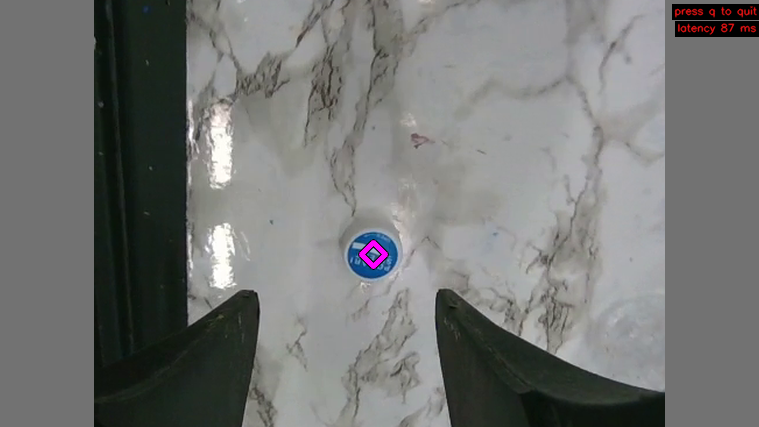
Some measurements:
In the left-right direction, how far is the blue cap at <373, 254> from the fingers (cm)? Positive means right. +1.1
